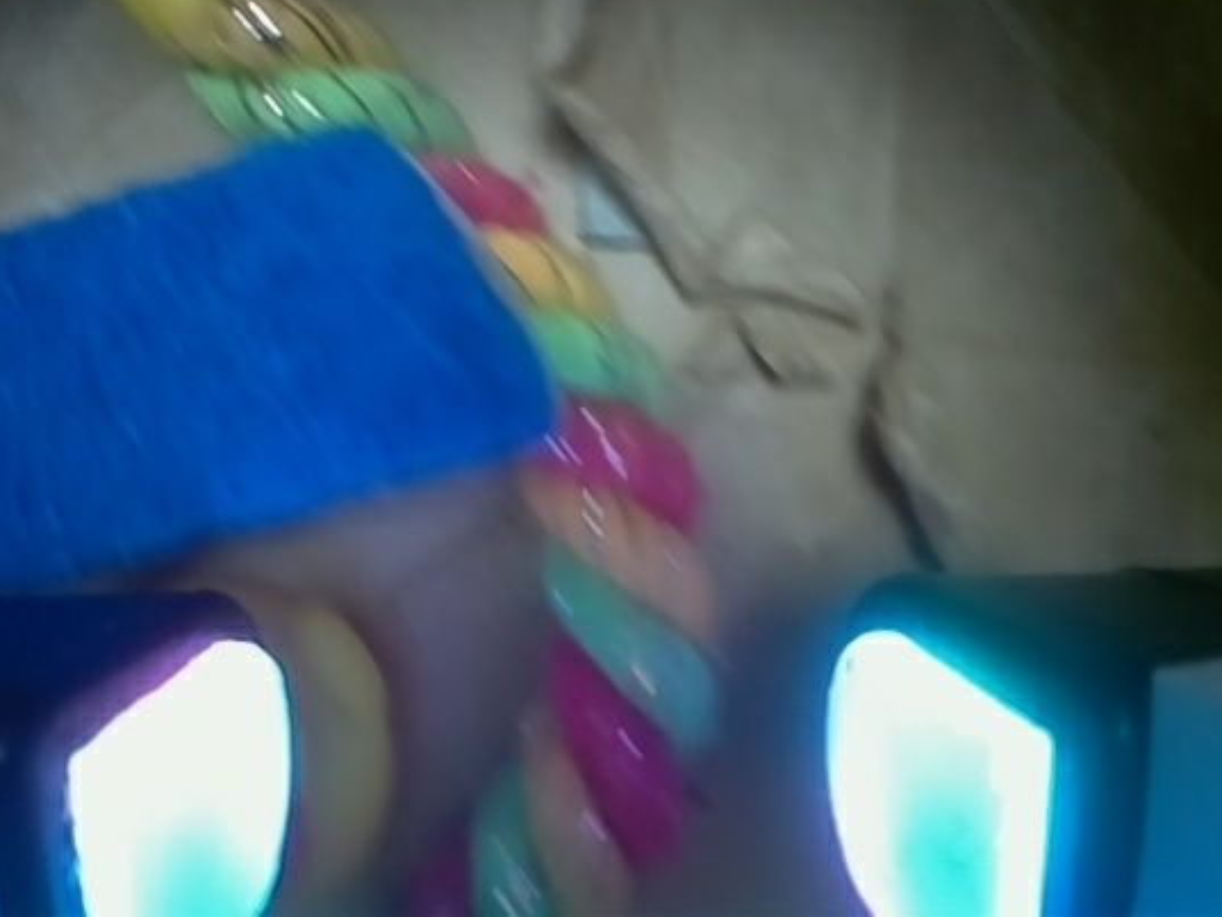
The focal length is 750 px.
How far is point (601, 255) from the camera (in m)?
0.088
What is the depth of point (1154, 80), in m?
0.088
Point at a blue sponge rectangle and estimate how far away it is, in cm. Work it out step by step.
Position in the image: (217, 399)
Edge pixels: (116, 199), (217, 535)
Apparent size = sqrt((217 - 116)^2 + (535 - 199)^2) = 351 px
Real size: about 2.7 cm
Depth = focal length * real size / apparent size = 750 * 2.7 / 351 = 5.8 cm
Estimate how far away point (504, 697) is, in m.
0.083
